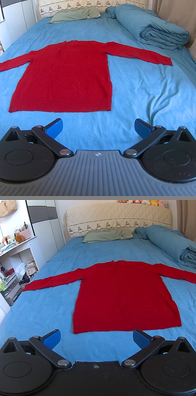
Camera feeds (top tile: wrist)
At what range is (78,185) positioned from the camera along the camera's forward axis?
0.125ft

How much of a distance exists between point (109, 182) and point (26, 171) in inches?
1.66

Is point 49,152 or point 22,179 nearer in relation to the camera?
point 22,179

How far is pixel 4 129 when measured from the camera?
0.325m

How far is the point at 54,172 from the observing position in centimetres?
4.4

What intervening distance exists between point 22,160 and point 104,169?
0.046 m

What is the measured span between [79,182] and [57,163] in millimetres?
18

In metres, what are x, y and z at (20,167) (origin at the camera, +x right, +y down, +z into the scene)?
(-0.041, 0.036, 0.040)

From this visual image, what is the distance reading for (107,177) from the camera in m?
0.043

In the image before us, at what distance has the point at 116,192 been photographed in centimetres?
3.4

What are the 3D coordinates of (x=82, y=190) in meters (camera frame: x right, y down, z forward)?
(-0.007, 0.040, 0.036)

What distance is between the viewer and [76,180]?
41 mm

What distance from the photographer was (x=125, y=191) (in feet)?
0.114

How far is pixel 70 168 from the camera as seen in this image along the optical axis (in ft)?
0.159

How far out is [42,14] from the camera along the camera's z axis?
117.9 cm

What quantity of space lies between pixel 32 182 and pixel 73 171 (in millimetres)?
22

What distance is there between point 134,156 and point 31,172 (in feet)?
0.190

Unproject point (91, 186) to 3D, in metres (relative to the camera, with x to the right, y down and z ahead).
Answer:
(-0.003, 0.039, 0.038)

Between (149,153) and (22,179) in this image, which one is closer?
(22,179)

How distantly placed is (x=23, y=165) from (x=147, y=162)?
0.068 meters
